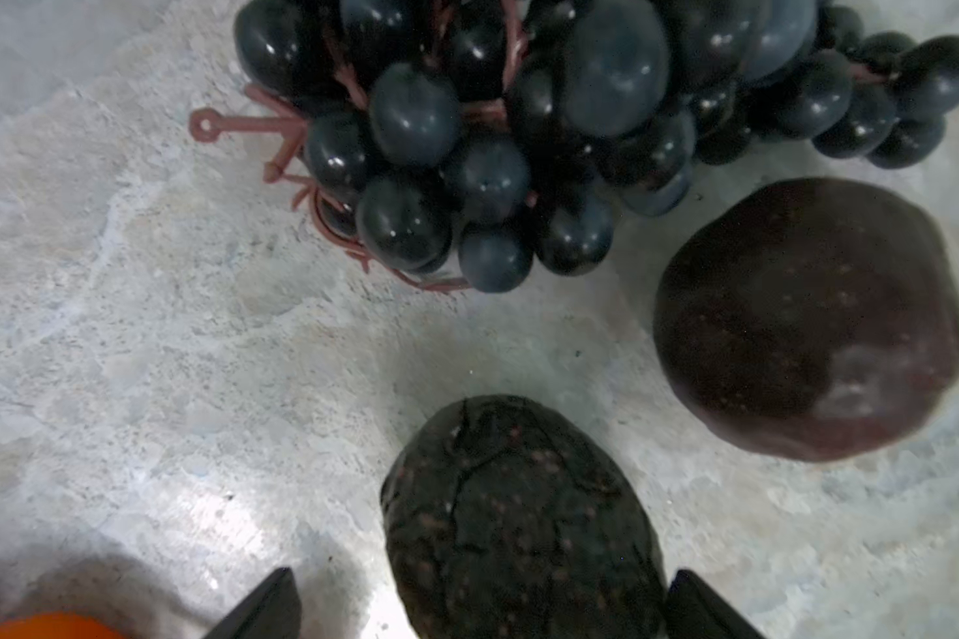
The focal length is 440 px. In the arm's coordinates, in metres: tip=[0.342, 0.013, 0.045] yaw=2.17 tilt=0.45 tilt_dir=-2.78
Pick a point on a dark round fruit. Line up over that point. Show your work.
Dark round fruit: at (814, 322)
Going straight down, the gripper lands at: (477, 592)
Offset right in the picture ≈ 0.061 m
Offset up in the picture ≈ 0.054 m
Picture right, in the arm's axes = (cos(yaw), sin(yaw)) = (cos(2.17), sin(2.17)) = (-0.564, 0.826)
Picture up, in the arm's axes = (-sin(yaw), cos(yaw)) = (-0.826, -0.564)
Move = offset right × picture right + offset up × picture up = 0.061 × (-0.564, 0.826) + 0.054 × (-0.826, -0.564) = (-0.079, 0.020) m
Goal = tip + move = (0.342, 0.013) + (-0.079, 0.020) = (0.263, 0.033) m
Length of the move = √((-0.079)² + 0.020²) = 0.081 m
Already lined up (within 0.02 m)? 0.081 ≥ 0.02, so no
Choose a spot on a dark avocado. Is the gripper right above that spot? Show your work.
Dark avocado: at (522, 552)
Going straight down, the gripper lands at: (477, 592)
Offset right in the picture ≈ 0.005 m
Offset up in the picture ≈ 0.017 m
Picture right, in the arm's axes = (cos(yaw), sin(yaw)) = (cos(2.17), sin(2.17)) = (-0.564, 0.826)
Picture up, in the arm's axes = (-sin(yaw), cos(yaw)) = (-0.826, -0.564)
Move = offset right × picture right + offset up × picture up = 0.005 × (-0.564, 0.826) + 0.017 × (-0.826, -0.564) = (-0.017, -0.005) m
Goal = tip + move = (0.342, 0.013) + (-0.017, -0.005) = (0.325, 0.008) m
Length of the move = √((-0.017)² + (-0.005)²) = 0.018 m
Lined up (within 0.02 m)? 0.018 < 0.02, so yes
